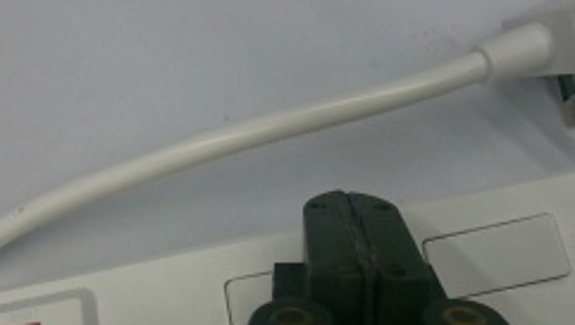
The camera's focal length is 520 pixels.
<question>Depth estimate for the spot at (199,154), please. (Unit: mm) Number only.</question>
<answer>122</answer>
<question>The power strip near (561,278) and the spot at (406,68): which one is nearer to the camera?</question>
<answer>power strip near (561,278)</answer>
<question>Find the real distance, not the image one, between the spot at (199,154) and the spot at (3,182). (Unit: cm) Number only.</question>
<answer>6.8</answer>
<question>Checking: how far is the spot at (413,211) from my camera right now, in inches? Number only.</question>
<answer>4.5</answer>
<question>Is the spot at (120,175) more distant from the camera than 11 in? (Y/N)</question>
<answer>N</answer>
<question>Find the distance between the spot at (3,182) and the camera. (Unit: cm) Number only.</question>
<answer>15.0</answer>
